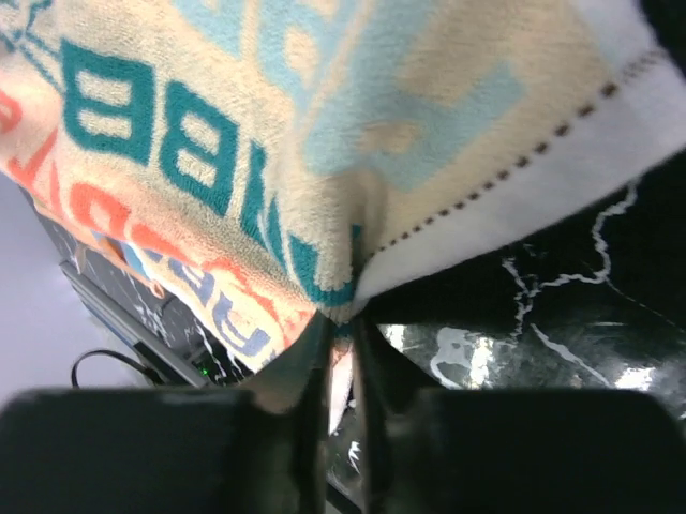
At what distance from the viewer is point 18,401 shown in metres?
0.034

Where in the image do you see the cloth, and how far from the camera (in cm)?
(322,139), 9.8 cm

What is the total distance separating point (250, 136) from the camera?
12.4 cm

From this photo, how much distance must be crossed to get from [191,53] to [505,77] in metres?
0.091

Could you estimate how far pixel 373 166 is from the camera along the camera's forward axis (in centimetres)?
10.0

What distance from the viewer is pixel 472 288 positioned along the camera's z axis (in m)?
0.112

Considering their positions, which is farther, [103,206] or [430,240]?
[103,206]

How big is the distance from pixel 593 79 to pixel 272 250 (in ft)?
0.322

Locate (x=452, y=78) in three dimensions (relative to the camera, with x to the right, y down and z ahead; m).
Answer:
(0.020, -0.035, 0.080)

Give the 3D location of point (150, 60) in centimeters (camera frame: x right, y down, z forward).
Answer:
(-6.1, -6.3, 12.9)

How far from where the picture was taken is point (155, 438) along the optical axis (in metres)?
0.032

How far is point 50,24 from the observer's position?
15.2cm

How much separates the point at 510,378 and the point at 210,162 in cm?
11.5

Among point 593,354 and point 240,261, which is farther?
point 240,261

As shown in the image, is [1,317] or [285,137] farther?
[1,317]

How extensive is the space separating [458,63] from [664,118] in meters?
0.034

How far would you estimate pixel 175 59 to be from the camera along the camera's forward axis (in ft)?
0.409

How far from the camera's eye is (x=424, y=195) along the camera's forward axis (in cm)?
9.9
